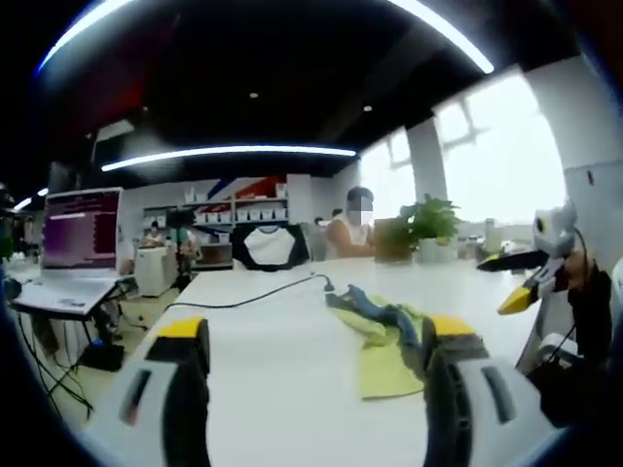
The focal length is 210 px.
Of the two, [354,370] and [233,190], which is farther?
[233,190]

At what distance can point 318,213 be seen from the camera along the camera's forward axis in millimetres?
5573

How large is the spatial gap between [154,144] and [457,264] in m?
4.57

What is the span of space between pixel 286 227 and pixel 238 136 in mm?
2873

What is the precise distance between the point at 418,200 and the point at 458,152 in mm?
1064

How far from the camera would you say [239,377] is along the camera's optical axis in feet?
0.76

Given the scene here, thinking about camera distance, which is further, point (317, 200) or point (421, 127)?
point (317, 200)

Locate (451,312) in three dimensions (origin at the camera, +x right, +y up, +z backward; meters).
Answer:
(0.316, -0.194, -0.375)

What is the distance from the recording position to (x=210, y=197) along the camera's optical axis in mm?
4851

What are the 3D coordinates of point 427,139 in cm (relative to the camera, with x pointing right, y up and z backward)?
(169.3, 139.2, -255.7)

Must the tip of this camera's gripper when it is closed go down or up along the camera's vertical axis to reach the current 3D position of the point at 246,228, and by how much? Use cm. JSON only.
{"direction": "up", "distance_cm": 6.6}

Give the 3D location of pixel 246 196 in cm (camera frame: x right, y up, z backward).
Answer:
(-186.8, 91.4, -511.9)

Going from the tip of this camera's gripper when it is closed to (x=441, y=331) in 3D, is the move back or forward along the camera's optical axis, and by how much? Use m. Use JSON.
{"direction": "back", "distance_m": 0.049}

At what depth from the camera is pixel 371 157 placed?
4.11m

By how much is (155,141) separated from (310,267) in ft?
12.30

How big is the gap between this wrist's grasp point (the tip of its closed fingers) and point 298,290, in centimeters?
59.7

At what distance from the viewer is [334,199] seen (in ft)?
18.99

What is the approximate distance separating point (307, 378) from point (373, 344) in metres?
0.13

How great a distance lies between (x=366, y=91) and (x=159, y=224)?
4.82 meters

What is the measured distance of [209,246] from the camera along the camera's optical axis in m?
4.59

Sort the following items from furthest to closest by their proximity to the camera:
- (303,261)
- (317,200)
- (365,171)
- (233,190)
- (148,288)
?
(317,200) > (233,190) > (365,171) > (148,288) > (303,261)

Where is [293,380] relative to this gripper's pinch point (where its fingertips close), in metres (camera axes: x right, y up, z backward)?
(-0.032, -0.166, -0.108)

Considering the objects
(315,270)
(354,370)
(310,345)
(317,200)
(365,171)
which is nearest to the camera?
(354,370)

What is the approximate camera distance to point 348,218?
64.45 inches

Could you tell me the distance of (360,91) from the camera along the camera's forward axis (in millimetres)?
2267

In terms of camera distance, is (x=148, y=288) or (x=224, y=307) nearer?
(x=224, y=307)

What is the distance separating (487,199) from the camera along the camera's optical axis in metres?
1.80
